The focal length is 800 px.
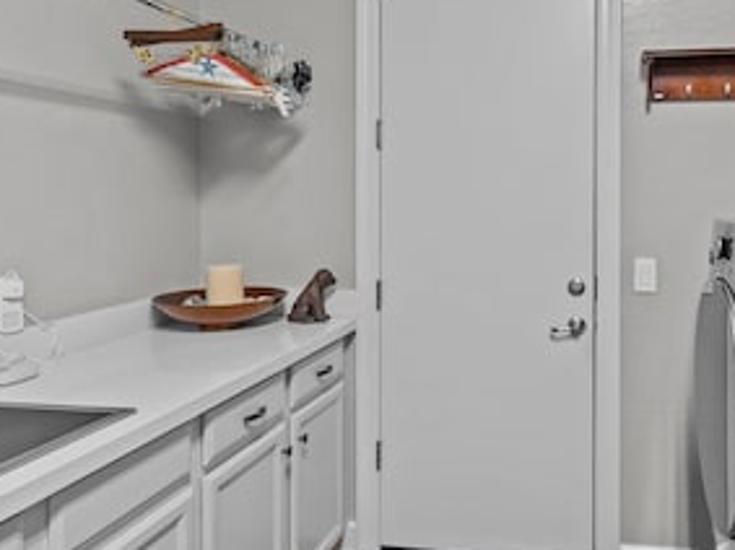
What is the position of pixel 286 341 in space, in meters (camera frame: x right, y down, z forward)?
(-0.22, 0.18, 2.40)

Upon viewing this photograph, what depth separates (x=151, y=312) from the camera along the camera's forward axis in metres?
2.65

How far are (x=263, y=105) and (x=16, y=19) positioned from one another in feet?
2.65

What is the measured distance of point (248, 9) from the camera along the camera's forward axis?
9.51 feet

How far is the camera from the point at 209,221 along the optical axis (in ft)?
9.88

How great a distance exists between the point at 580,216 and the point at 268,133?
3.76 feet

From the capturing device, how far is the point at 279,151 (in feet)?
9.49

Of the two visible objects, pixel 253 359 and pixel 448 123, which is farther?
pixel 448 123

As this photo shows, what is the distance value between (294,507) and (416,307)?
0.75m

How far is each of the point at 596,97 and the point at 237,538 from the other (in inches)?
65.0

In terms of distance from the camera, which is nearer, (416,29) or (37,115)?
(37,115)

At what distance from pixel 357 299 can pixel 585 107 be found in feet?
3.35

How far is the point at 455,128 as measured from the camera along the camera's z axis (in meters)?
2.64

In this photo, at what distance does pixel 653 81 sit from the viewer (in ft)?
8.00

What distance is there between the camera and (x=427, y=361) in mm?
2770

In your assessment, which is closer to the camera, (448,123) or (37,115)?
(37,115)

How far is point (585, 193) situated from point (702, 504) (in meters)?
1.06

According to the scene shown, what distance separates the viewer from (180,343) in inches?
94.2

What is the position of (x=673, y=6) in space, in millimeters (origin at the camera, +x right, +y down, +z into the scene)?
(996, -876, 2402)

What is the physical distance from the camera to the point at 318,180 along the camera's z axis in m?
2.85

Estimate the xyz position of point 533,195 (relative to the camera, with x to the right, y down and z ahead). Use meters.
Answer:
(0.56, -0.27, 2.58)
